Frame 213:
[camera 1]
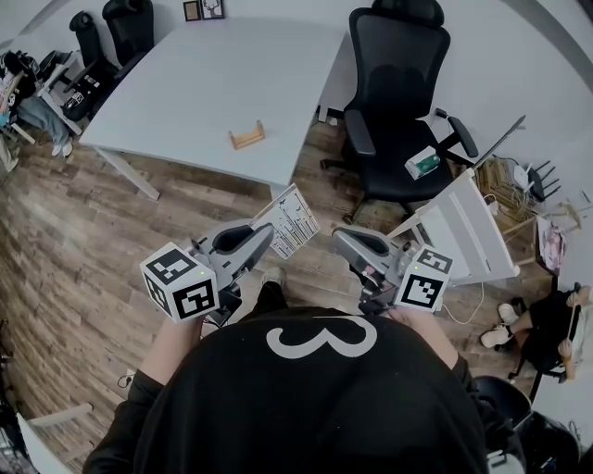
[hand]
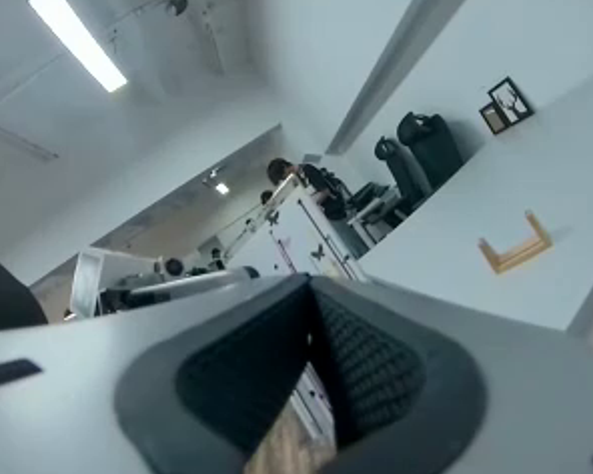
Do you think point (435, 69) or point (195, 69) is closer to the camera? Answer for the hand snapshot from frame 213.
Should be point (435, 69).
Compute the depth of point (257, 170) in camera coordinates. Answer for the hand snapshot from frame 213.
Roughly 4.76 m.
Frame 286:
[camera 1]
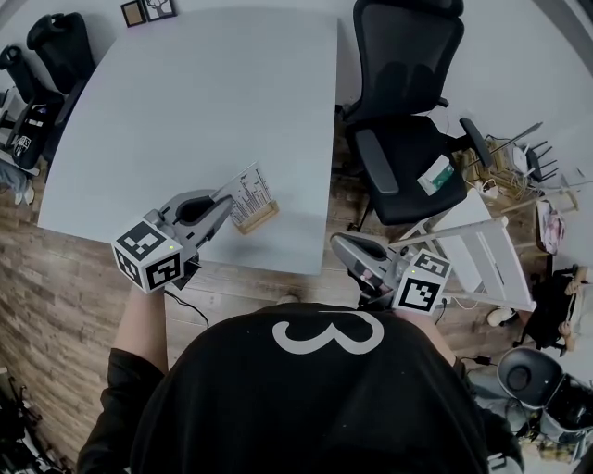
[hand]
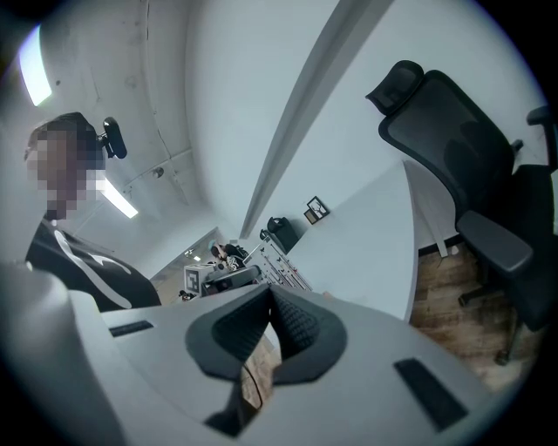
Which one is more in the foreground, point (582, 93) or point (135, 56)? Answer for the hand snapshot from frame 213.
Point (582, 93) is in front.
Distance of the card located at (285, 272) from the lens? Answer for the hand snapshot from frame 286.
Around 0.25 m.
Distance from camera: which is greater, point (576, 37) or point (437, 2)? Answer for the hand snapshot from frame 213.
Probably point (437, 2).
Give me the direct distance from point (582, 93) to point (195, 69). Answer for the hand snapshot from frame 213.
Best guess: 3.67 m.
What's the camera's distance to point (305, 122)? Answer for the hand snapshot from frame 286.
0.78 m.
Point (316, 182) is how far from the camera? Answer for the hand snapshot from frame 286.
1.03 m, roughly.
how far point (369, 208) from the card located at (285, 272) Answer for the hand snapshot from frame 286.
I get 0.49 m.
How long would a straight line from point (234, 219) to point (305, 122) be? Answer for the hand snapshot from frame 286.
About 2.08 m apart.
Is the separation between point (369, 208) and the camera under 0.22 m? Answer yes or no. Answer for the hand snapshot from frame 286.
no
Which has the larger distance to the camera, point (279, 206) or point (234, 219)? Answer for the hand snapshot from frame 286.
It would be point (234, 219).
